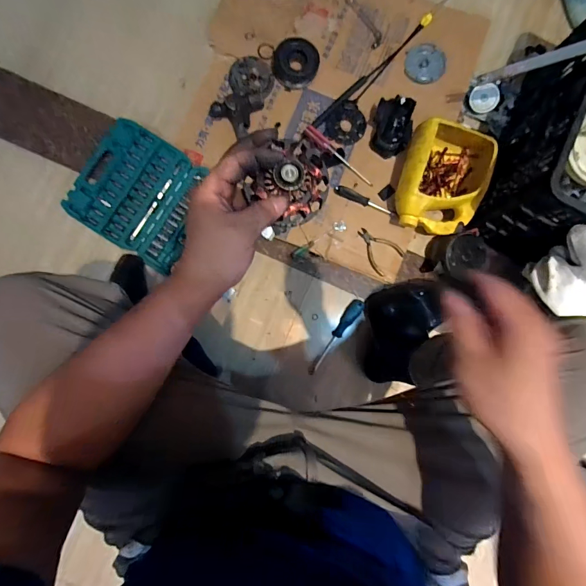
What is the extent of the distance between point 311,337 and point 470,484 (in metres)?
0.447

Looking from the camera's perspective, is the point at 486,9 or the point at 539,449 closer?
the point at 539,449

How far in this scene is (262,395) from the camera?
78.7cm

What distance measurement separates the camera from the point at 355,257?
2.736ft

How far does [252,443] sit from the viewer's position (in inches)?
16.85

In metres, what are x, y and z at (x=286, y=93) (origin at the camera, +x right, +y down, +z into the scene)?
(-0.016, -0.481, 0.867)

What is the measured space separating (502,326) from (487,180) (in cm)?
65.5

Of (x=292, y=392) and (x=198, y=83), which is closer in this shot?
(x=292, y=392)

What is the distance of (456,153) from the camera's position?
0.854 metres

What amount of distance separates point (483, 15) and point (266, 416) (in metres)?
1.111

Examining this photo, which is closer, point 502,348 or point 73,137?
point 502,348

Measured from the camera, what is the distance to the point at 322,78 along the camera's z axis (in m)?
0.874

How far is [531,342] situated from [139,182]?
824 millimetres

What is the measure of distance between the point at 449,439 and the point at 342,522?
0.585 feet

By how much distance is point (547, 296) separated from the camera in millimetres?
666

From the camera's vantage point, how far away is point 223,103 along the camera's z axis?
830 millimetres

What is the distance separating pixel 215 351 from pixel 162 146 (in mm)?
481

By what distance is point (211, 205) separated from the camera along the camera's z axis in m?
0.298

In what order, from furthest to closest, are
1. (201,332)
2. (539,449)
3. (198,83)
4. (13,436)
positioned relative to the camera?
1. (198,83)
2. (201,332)
3. (13,436)
4. (539,449)

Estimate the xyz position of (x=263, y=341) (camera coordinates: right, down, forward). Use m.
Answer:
(-0.068, 0.111, 0.815)

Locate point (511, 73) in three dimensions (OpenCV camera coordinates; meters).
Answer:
(0.445, -0.447, 0.737)

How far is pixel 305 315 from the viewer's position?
82.6 cm

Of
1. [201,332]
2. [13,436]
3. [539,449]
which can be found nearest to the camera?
[539,449]
